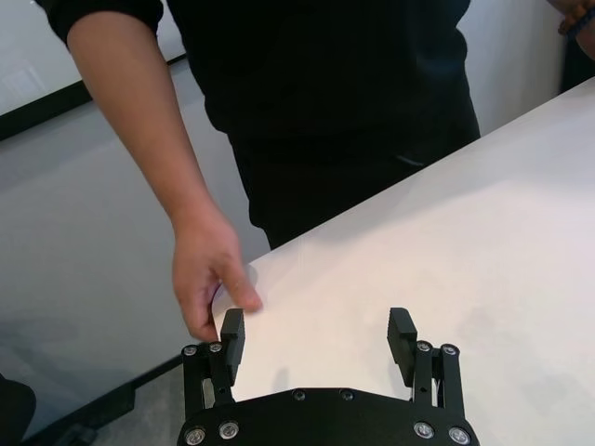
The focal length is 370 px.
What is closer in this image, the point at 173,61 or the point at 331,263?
the point at 331,263

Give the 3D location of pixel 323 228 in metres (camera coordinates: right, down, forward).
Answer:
(0.034, 0.001, 0.417)

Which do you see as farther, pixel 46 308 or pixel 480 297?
pixel 46 308

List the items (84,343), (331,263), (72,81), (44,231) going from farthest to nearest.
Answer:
(84,343) → (44,231) → (72,81) → (331,263)

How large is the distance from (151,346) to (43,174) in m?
0.747

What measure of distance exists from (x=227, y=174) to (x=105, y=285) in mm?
582

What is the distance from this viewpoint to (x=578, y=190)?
12.44 inches

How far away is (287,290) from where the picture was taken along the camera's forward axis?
13.61 inches

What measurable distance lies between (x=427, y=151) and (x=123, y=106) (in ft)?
1.166

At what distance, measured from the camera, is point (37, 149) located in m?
1.045

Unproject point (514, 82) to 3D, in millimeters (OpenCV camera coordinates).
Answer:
(896, -586, 1463)

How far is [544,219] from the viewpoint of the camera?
0.301 meters

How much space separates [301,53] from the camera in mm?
367

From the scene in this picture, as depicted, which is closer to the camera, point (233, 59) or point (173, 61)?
point (233, 59)

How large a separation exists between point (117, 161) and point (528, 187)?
1113 millimetres

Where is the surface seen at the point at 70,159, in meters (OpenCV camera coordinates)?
(-0.668, -0.202, 1.084)

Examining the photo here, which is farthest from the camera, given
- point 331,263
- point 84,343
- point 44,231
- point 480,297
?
point 84,343

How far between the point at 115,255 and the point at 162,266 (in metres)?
0.159

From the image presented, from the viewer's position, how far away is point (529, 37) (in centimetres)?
140.6

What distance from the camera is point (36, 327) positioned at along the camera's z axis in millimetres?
1256

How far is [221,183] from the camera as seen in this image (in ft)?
4.136

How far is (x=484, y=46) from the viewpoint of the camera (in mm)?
1364

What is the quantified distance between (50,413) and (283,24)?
1.681 metres
